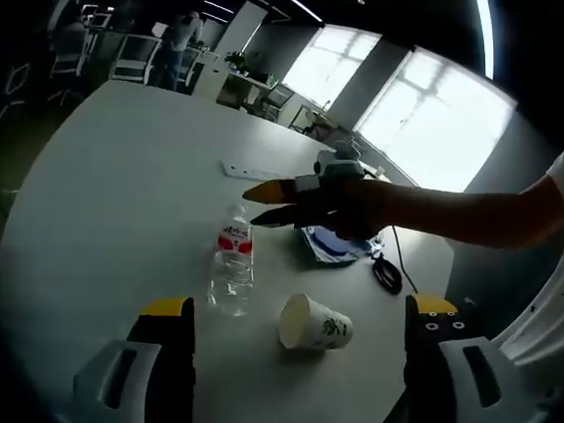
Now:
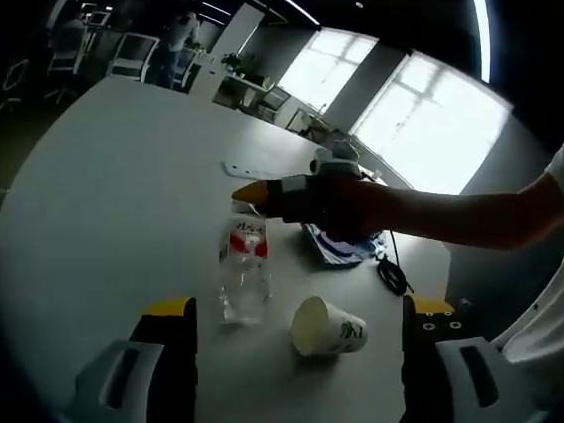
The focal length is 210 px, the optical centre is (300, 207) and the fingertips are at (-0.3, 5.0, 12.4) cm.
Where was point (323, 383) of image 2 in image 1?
[308, 377]
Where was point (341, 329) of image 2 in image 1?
[323, 326]
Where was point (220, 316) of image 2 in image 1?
[208, 310]
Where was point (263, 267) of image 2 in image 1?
[250, 266]
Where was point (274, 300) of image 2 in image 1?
[263, 296]
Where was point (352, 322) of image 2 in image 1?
[335, 319]
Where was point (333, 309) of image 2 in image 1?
[317, 306]
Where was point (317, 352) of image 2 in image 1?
[301, 347]
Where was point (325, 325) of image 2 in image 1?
[307, 321]
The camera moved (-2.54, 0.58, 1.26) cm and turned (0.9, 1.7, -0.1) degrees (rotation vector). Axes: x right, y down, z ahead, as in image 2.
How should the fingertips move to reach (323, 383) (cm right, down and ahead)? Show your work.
Match in image 1: (308, 377)
Lens distortion: too large to triangulate
Depth ≈ 18.8 cm
Right of the camera ≈ 2.8 cm
Down from the camera ≈ 21.5 cm
Offset = (right, down, depth) - fingertips = (2.8, 21.5, 18.8) - (-0.3, 5.0, 12.4) = (3.1, 16.5, 6.4) cm
Between the fingers? no
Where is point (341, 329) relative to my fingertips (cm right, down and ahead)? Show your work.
Match in image 1: (323, 326)
Lens distortion: too large to triangulate
Depth ≈ 20.6 cm
Right of the camera ≈ 4.7 cm
Down from the camera ≈ 13.9 cm
Offset = (right, down, depth) - fingertips = (4.7, 13.9, 20.6) - (-0.3, 5.0, 12.4) = (5.0, 8.9, 8.2) cm
Between the fingers? no
